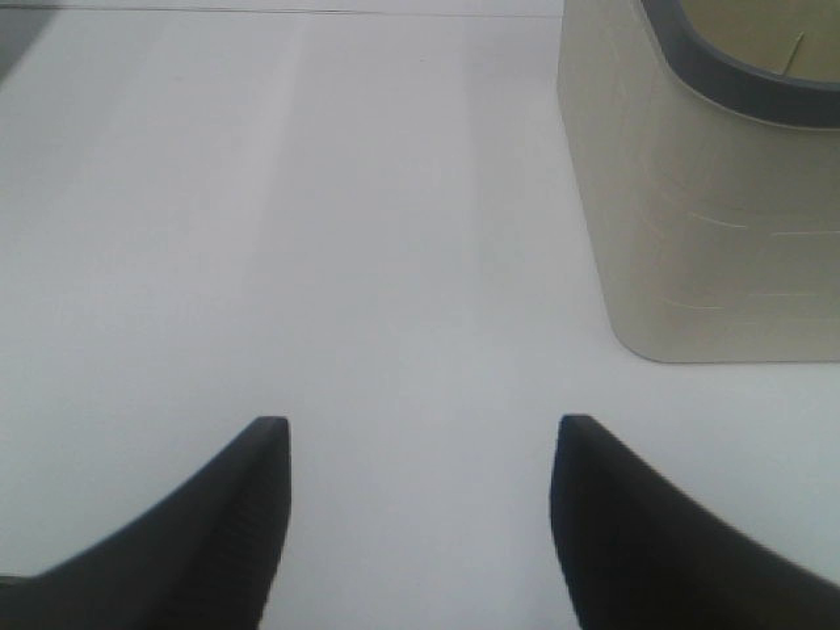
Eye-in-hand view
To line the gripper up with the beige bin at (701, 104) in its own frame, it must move 1.9 inches up.
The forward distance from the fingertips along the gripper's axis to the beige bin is 7.1 inches.
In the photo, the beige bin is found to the right of the gripper.
